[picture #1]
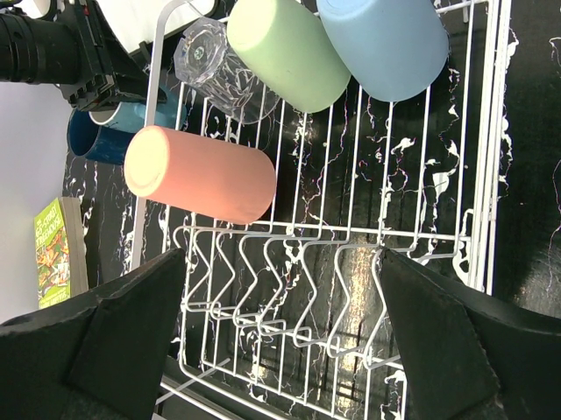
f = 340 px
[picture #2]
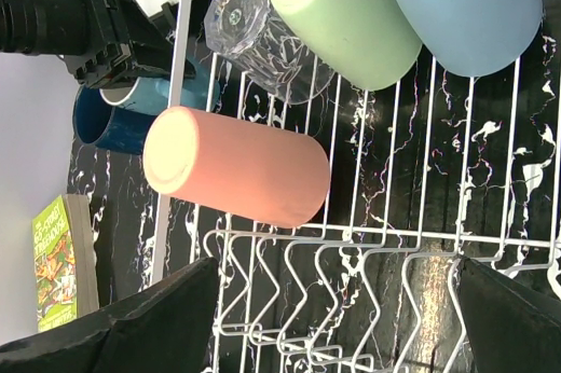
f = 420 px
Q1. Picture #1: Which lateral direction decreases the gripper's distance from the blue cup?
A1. Left.

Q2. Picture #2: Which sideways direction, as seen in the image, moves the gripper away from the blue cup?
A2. Right.

